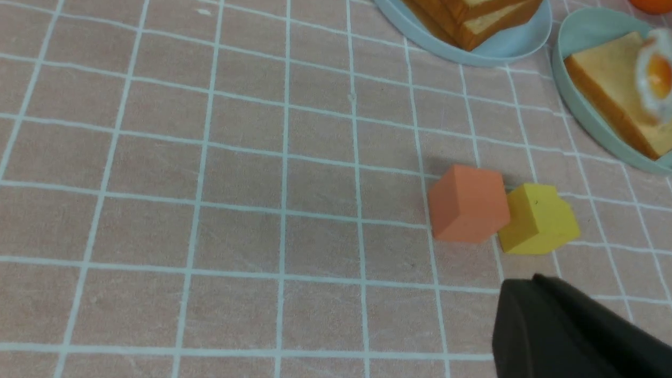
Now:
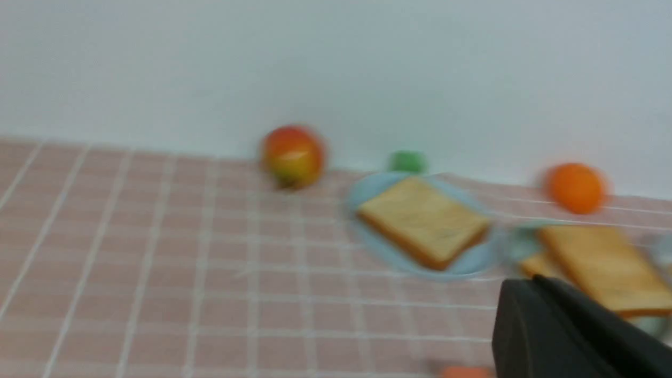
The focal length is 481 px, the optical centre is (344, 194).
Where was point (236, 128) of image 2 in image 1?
out of view
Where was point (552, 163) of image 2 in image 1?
out of view
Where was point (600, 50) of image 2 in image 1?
out of view
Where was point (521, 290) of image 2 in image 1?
on the gripper
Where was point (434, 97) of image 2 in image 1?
out of view
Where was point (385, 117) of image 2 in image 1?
out of view
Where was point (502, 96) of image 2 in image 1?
out of view
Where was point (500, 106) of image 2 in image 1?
out of view
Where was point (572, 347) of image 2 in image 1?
on the gripper
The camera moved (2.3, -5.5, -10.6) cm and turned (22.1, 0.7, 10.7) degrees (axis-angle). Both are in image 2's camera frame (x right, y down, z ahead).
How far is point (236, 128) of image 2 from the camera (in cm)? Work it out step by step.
Same point in image 1: out of view, so can't triangulate
Estimated depth ≈ 56.2 cm
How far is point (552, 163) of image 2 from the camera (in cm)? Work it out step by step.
Same point in image 1: out of view, so can't triangulate
Estimated depth ≈ 64.2 cm
